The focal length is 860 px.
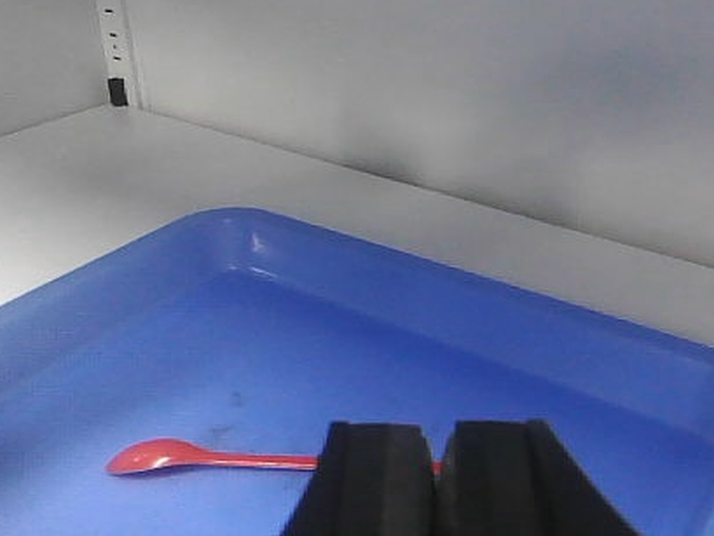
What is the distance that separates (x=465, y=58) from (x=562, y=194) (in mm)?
107

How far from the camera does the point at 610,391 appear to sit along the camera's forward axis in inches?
14.73

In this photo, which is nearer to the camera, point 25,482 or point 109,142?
point 25,482

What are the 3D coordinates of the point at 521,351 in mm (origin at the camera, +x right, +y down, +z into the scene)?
(76, 39, 398)

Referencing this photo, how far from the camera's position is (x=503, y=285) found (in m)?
0.411

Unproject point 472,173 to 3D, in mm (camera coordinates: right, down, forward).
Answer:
(77, -64, 575)

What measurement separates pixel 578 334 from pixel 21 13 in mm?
524

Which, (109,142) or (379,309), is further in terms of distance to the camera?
(109,142)

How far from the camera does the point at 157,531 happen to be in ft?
1.055

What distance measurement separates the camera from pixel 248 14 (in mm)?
644

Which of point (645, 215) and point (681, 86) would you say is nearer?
point (681, 86)

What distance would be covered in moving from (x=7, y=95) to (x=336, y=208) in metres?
0.304

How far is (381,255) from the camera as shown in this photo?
1.450ft

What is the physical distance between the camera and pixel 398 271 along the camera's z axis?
17.07 inches

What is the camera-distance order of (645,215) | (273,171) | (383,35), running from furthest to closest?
(273,171)
(383,35)
(645,215)

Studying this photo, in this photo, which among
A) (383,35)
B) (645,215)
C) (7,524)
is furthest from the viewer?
(383,35)

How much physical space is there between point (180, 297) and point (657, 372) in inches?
9.68

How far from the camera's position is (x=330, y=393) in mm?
388

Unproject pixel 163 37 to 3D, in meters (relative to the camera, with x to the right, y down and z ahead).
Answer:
(-0.155, -0.186, 0.711)

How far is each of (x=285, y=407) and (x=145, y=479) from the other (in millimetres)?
65

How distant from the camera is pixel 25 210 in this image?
1.907 ft

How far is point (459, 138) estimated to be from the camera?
1.870ft

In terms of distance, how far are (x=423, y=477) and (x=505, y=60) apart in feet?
1.493
